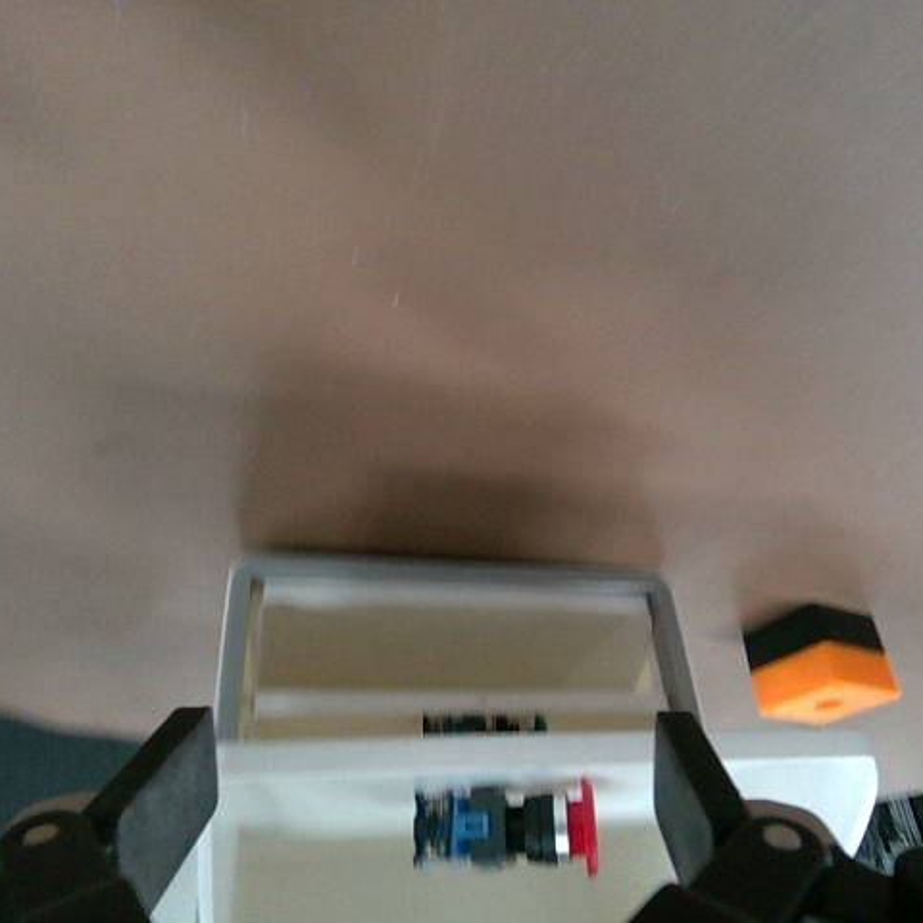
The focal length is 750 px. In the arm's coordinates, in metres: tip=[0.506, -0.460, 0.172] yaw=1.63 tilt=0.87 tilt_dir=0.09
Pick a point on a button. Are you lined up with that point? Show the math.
Button: pixel (514, 825)
Spot straight below the gripper: (428, 238)
Offset right in the image ≈ 0.023 m
Offset up in the image ≈ -0.198 m
Image right, in the arm's axes = (cos(yaw), sin(yaw)) = (cos(1.63), sin(1.63)) = (-0.059, 0.998)
Image up, in the arm's axes = (-sin(yaw), cos(yaw)) = (-0.998, -0.059)
Move = offset right · image right + offset up · image up = 0.023 · (-0.059, 0.998) + (-0.198) · (-0.998, -0.059) = (0.196, 0.035) m
Goal = tip + move = (0.506, -0.460) + (0.196, 0.035) = (0.702, -0.425) m
Length of the move = √(0.196² + 0.035²) = 0.199 m
Lined up (within 0.02 m)? 0.199 ≥ 0.02, so no
